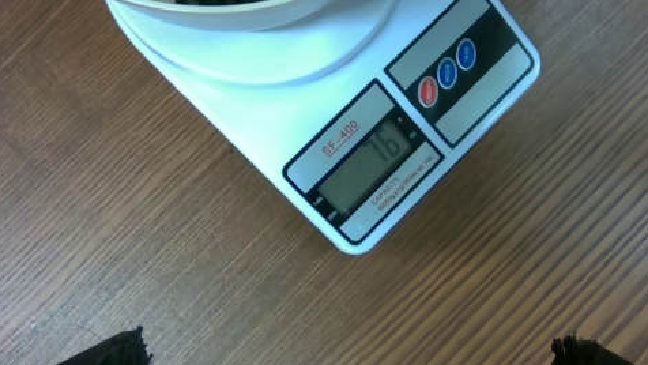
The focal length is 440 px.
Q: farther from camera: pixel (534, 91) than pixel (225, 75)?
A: yes
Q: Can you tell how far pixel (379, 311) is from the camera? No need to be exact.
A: 25 centimetres
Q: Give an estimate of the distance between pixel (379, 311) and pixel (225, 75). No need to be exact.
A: 15 centimetres
